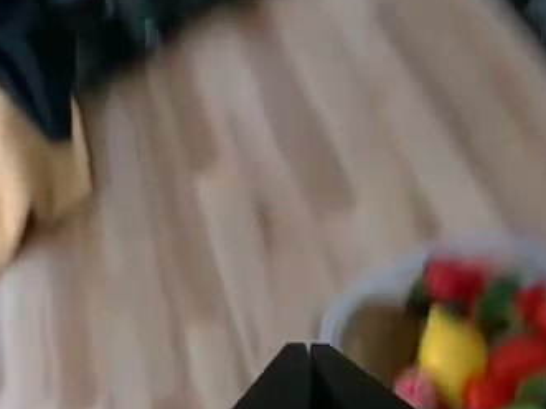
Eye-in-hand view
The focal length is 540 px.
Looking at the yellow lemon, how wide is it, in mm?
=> 40 millimetres wide.
